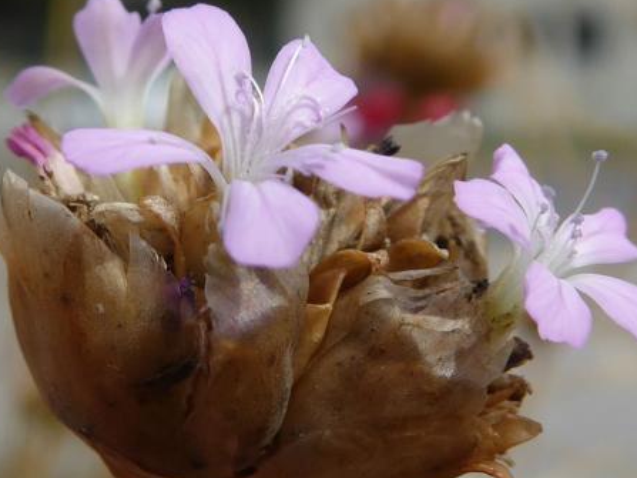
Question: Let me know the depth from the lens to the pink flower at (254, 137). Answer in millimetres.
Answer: 63 mm

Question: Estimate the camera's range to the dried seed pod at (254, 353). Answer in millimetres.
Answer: 60 mm

